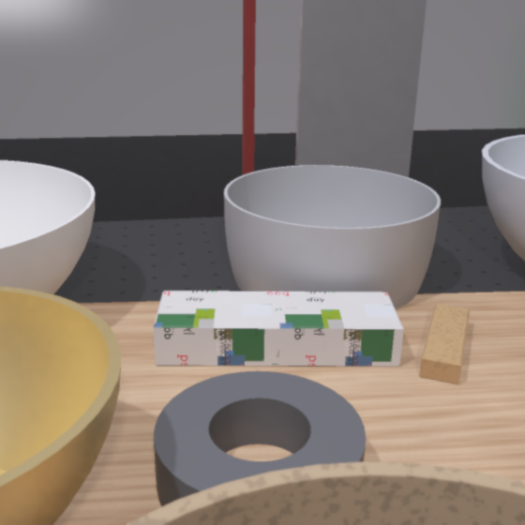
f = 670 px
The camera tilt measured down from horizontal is 23 degrees.
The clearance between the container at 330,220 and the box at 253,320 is 0.006 m.
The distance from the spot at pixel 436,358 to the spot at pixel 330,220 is 0.155 m.
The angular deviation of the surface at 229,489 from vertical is 90 degrees.
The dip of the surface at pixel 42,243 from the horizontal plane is 85 degrees.
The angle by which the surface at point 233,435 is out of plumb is 0 degrees.
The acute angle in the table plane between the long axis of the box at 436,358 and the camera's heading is 19 degrees.
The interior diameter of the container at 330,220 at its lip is 0.107 m.
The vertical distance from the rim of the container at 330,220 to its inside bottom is 0.043 m.
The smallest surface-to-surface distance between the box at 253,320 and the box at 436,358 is 0.009 m.
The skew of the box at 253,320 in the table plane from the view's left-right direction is 1 degree.
